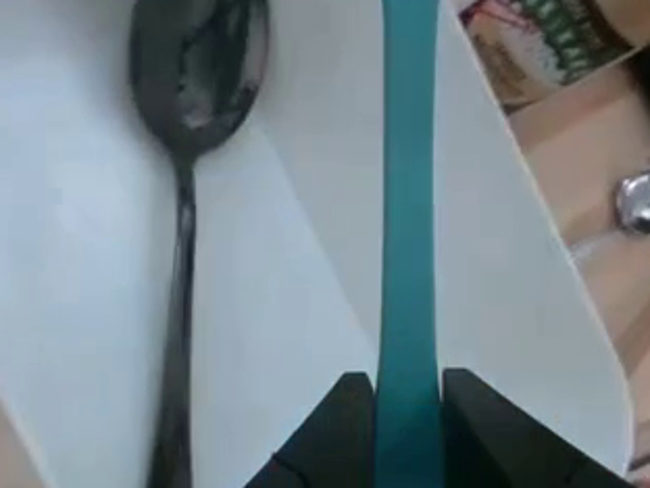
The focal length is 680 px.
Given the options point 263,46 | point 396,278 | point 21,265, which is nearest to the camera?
point 396,278

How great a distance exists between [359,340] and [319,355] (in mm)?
19

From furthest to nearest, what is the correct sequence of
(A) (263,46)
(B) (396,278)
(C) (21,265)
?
(A) (263,46)
(C) (21,265)
(B) (396,278)

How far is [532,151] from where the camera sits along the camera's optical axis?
1.188 ft

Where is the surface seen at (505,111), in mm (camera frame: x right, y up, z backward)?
(79, 57, -295)

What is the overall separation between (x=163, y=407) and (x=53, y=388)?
30mm

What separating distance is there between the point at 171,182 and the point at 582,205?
0.259m

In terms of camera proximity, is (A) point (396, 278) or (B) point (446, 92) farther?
(B) point (446, 92)

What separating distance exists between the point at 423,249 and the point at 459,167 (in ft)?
0.326

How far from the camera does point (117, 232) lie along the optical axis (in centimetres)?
19.3

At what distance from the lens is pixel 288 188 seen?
0.785 ft

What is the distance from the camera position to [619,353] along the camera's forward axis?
0.356 meters

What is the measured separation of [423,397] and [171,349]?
11.0 centimetres

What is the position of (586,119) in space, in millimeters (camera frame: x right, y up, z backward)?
(163, 77, -418)

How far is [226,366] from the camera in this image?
0.202 metres

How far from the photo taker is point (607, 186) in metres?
0.409

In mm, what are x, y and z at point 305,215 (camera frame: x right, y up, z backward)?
(-7, 10, -241)

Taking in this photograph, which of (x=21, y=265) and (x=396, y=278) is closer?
(x=396, y=278)

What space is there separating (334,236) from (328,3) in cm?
7.6

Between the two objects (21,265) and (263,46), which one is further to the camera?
(263,46)

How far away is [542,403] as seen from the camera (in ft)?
0.642

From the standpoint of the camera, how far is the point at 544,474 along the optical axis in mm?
69

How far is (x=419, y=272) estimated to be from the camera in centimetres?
10.1
